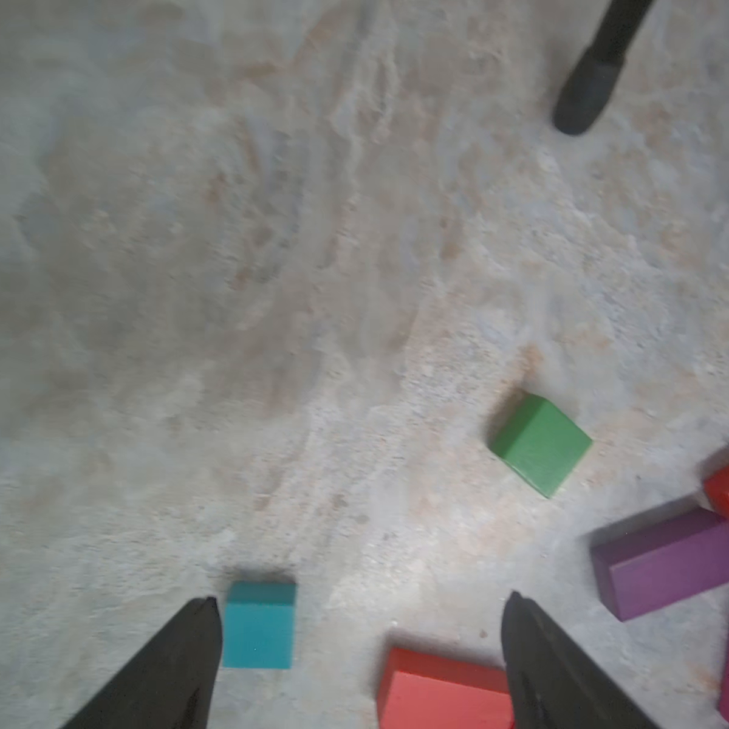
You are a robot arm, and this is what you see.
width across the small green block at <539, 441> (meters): 0.032
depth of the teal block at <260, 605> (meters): 0.167
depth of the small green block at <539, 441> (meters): 0.169
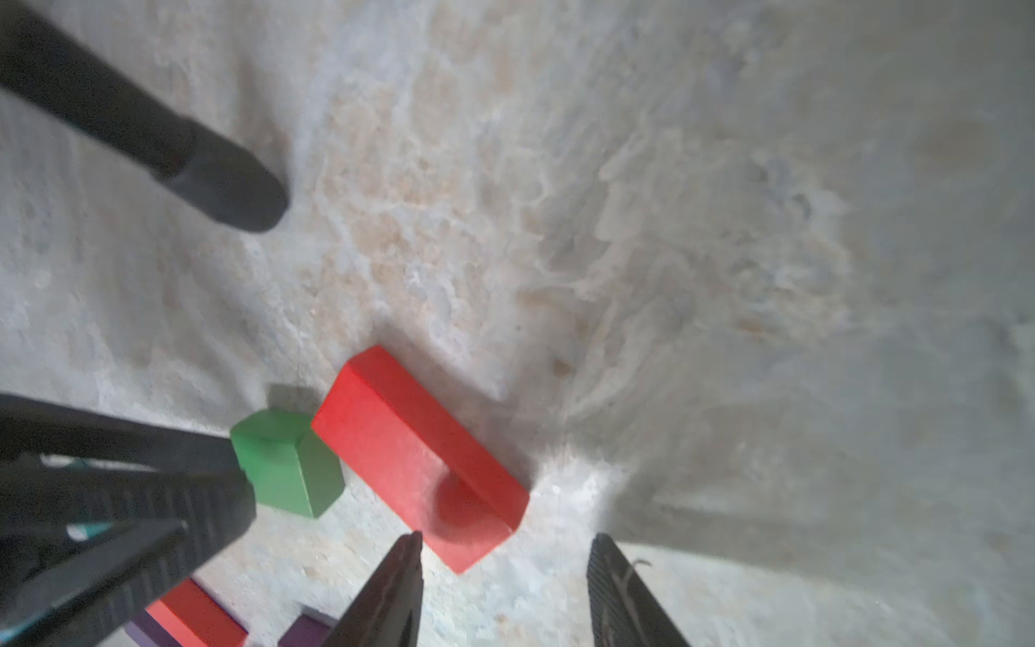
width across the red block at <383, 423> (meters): 0.030
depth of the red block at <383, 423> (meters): 0.098
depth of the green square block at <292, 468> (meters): 0.118
